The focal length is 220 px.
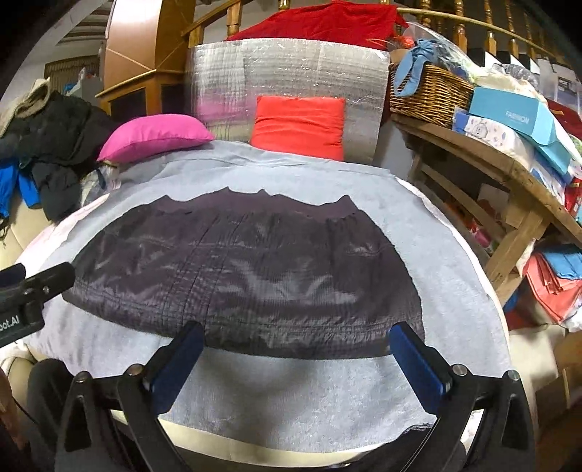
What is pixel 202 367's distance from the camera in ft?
0.734

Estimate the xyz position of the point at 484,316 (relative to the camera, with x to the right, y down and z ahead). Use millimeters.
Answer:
(348, 113, 293)

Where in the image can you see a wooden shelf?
[483,159]

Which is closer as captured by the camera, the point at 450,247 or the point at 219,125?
the point at 450,247

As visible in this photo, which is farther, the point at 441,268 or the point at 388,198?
the point at 388,198

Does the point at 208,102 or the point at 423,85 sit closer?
the point at 423,85

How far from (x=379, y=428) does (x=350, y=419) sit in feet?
0.123

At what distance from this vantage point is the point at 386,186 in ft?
2.201

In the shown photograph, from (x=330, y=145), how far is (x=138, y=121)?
2.462 ft

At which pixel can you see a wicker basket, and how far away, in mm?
[429,94], 488 mm

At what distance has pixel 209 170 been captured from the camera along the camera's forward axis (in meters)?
0.641

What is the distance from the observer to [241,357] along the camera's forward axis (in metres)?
0.243

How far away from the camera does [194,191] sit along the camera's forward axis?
545 millimetres

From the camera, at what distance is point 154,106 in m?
0.717

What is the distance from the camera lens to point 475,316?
29.5cm

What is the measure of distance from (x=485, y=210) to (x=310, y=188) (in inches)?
25.93

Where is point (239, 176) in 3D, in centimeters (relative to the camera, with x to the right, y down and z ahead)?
(-16.8, -23.2, 62.2)

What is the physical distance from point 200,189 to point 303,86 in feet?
2.378

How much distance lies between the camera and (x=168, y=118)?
57.8cm
